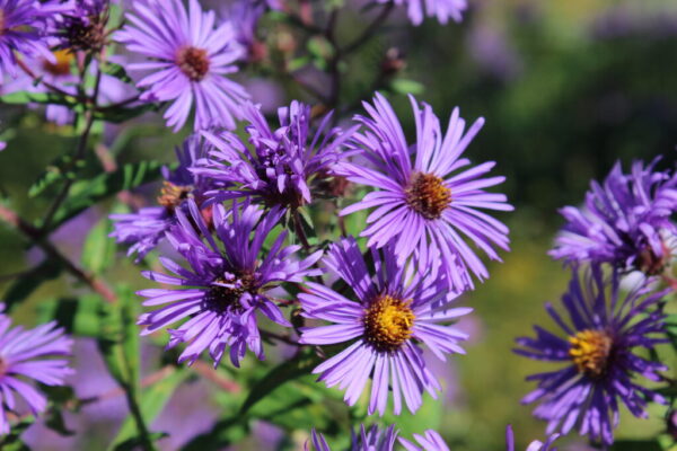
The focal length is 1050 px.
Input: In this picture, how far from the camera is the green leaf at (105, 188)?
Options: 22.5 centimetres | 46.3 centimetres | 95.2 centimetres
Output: 22.5 centimetres
